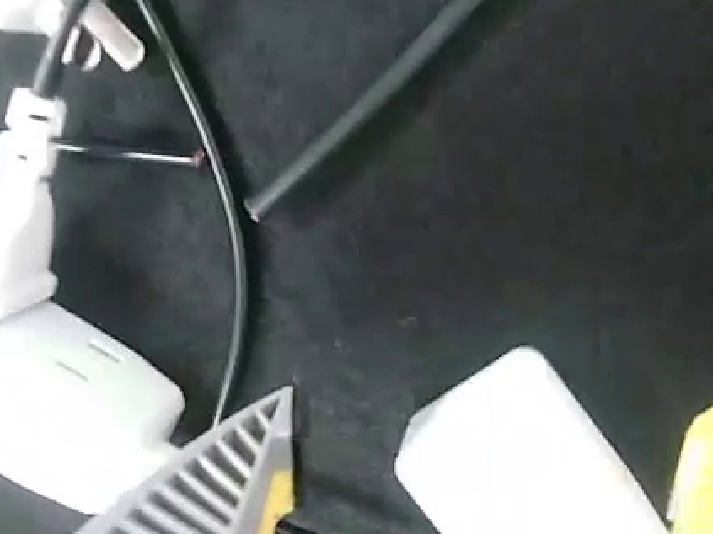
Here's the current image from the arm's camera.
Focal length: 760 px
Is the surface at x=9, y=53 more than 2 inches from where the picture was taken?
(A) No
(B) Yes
B
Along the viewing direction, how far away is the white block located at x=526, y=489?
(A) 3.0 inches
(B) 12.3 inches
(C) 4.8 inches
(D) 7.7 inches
C
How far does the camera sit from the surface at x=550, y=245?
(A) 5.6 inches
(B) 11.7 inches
A
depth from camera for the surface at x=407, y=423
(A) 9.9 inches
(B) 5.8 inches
B
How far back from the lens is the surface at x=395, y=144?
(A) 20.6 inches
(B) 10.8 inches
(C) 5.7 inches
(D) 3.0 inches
C
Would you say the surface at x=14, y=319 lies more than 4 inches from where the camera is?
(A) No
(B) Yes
B
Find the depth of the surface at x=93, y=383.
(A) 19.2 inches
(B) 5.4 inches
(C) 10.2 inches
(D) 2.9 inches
B
